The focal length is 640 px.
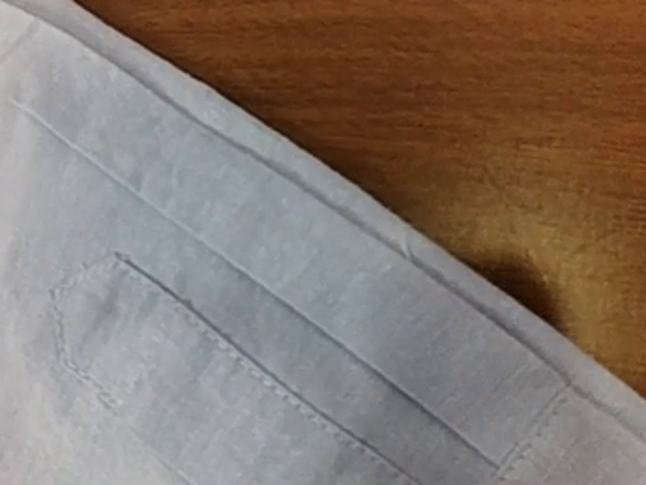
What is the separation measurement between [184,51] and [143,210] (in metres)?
0.043

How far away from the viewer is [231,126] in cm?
14.9

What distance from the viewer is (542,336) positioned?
0.407 ft

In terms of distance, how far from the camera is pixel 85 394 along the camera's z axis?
145 mm

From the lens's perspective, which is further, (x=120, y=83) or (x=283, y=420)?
(x=120, y=83)

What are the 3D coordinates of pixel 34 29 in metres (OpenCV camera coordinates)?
(-0.087, -0.063, 0.169)

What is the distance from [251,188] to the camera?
142mm

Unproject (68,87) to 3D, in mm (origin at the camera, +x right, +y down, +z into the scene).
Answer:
(-71, -43, 163)

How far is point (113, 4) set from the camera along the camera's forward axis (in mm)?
167

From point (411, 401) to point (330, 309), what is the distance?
26mm

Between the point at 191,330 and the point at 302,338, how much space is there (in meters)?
0.026

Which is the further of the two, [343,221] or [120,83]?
[120,83]

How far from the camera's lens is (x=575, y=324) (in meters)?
0.123

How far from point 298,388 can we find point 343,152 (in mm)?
53

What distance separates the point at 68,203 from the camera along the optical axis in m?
0.155

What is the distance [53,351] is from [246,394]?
5.3 cm

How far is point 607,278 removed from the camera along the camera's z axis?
122 millimetres

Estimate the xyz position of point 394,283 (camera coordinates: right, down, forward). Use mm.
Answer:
(15, 9, 132)

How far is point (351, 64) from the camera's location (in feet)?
0.473

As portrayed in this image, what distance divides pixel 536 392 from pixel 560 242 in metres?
0.032
